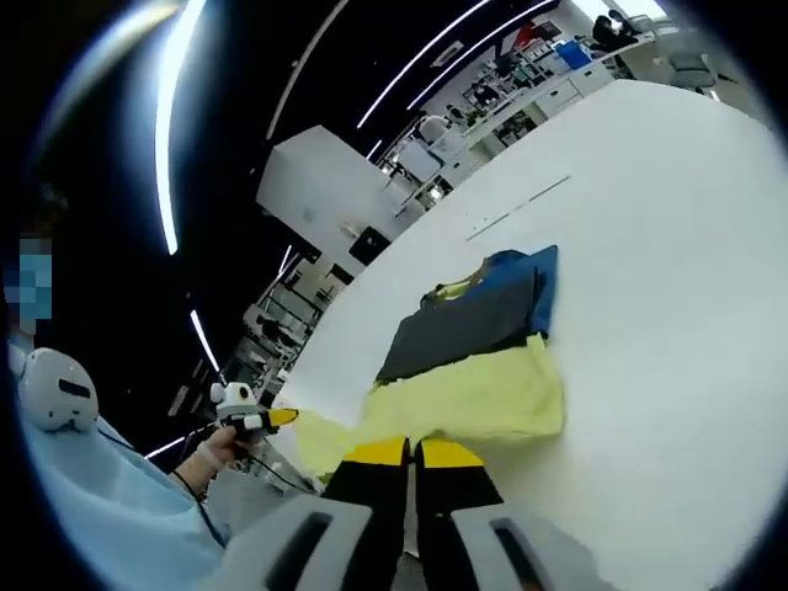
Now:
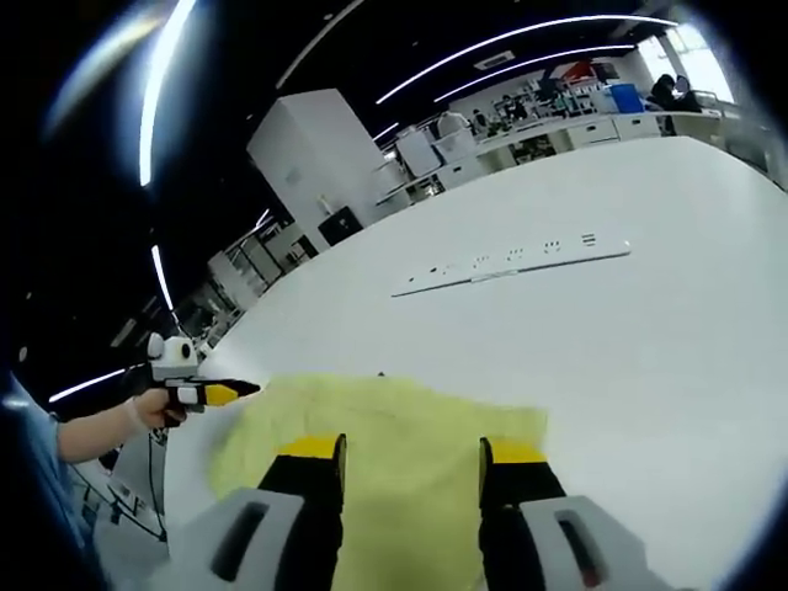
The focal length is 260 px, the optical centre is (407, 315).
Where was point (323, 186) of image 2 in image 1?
[340, 214]
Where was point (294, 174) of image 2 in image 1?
[309, 210]
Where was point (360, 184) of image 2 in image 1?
[373, 202]
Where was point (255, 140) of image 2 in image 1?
[262, 191]
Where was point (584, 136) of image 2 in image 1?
[551, 102]
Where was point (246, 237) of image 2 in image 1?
[273, 285]
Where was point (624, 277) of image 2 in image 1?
[577, 182]
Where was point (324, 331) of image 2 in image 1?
[430, 278]
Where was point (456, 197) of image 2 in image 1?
[474, 183]
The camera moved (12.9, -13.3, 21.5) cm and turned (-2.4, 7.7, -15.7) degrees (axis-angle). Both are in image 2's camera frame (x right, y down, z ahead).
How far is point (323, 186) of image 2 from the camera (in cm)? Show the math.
Match in image 1: (340, 214)
Lens distortion: too large to triangulate
Depth ~ 238.7 cm
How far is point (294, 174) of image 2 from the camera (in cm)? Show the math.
Match in image 1: (309, 210)
Lens distortion: too large to triangulate
Depth ~ 241.1 cm
